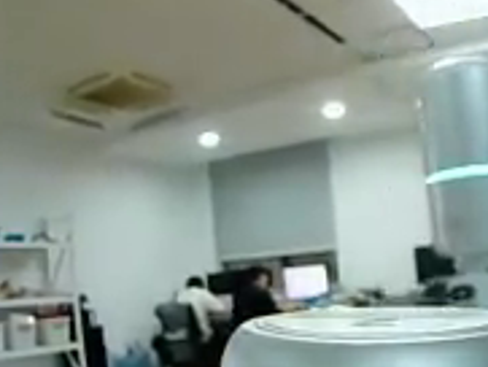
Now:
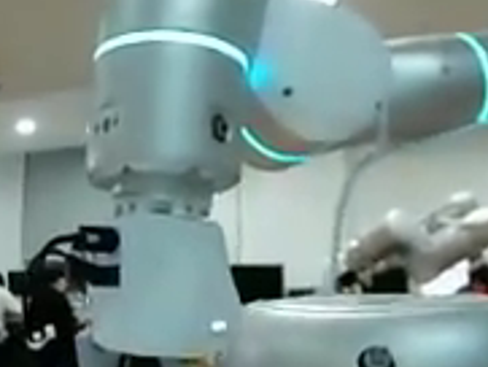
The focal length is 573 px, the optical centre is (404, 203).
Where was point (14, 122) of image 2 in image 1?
[198, 137]
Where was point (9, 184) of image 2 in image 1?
[197, 192]
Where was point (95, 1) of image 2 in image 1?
[268, 22]
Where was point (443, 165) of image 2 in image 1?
out of view
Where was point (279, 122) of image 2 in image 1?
out of view
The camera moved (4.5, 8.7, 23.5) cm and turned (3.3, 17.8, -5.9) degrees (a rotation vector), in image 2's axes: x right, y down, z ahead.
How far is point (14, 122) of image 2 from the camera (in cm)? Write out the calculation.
In image 1: (198, 137)
Lens distortion: too large to triangulate
Depth by eye ≈ 423.8 cm
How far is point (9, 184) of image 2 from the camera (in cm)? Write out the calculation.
In image 1: (197, 192)
Lens distortion: too large to triangulate
Depth by eye ≈ 504.7 cm
